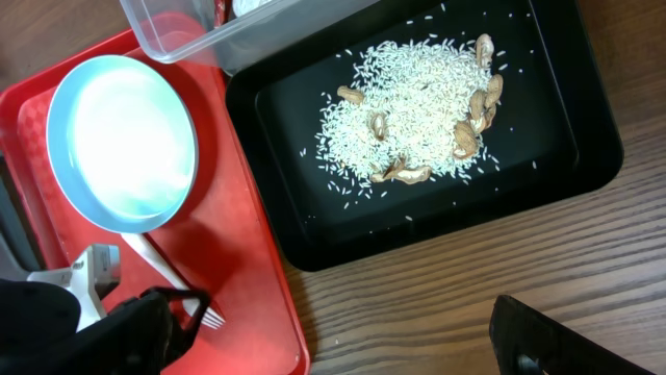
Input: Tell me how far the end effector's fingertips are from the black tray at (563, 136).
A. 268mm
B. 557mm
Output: A
